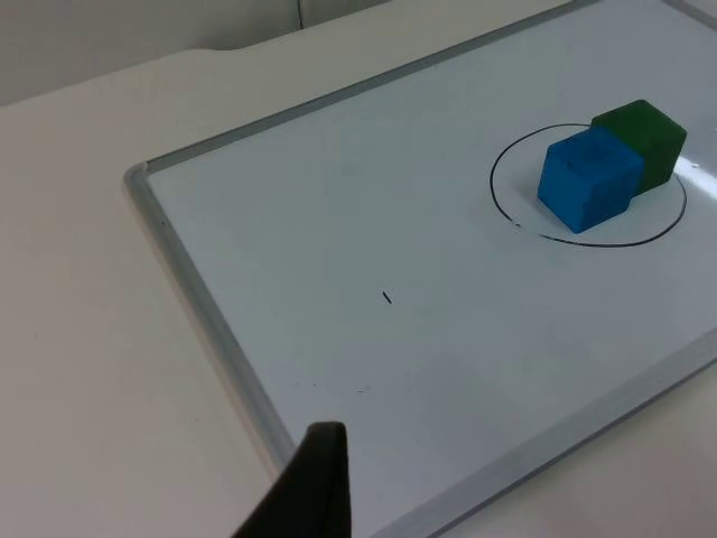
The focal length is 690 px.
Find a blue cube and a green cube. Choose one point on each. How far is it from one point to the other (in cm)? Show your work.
Blue cube: pixel (590, 176), depth ≈ 48.3 cm
Green cube: pixel (639, 123), depth ≈ 51.5 cm
Offset in the image plane ≈ 6.3 cm
Depth offset = 51.5 - 48.3 = 3.2 cm
Distance = √(offset in the image plane² + depth offset²) = √(6.3² + 3.2²) = 7.1 cm
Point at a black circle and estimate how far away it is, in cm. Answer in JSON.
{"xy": [551, 238], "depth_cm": 51.5}
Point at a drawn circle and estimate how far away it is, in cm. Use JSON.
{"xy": [655, 212], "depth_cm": 52.6}
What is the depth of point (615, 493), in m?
0.39
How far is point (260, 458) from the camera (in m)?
0.41
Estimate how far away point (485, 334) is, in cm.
46.1
